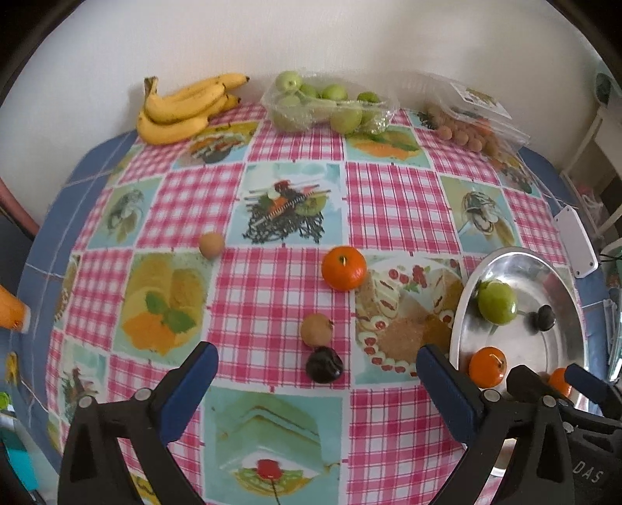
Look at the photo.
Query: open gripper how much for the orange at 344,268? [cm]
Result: 3.8 centimetres
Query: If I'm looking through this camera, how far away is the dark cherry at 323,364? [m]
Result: 0.164 metres
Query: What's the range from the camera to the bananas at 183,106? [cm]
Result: 27.5 centimetres
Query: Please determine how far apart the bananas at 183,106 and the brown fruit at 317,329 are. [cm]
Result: 39.6 centimetres
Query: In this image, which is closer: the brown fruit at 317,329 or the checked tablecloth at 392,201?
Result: the brown fruit
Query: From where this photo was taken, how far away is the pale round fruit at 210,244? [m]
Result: 0.209 metres
